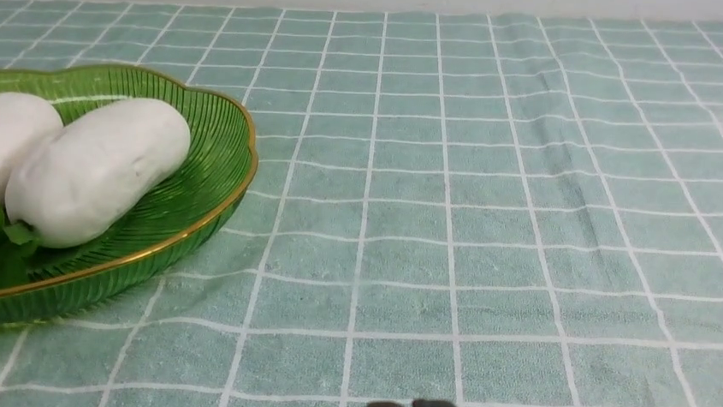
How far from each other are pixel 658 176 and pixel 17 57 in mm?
495

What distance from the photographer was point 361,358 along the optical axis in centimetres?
33.9

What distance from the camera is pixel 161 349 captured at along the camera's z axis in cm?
34.3

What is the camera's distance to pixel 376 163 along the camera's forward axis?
0.494 meters

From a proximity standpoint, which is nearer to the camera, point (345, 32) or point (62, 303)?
point (62, 303)

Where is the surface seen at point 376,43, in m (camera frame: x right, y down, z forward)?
(0.014, -0.138, 0.681)

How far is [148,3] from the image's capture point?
2.499 ft

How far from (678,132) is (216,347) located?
1.184ft

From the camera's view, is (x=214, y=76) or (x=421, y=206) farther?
(x=214, y=76)

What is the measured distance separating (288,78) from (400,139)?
5.27 inches

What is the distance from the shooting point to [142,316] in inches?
14.25

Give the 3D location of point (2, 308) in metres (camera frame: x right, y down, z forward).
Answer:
(-0.148, 0.044, 0.325)

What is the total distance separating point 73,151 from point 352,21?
0.389m

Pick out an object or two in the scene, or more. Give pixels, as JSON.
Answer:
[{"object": "green plate", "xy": [197, 218]}]

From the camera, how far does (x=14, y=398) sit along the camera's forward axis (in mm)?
318

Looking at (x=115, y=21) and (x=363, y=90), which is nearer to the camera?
(x=363, y=90)

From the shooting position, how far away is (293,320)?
0.361 meters

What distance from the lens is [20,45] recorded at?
0.662 m
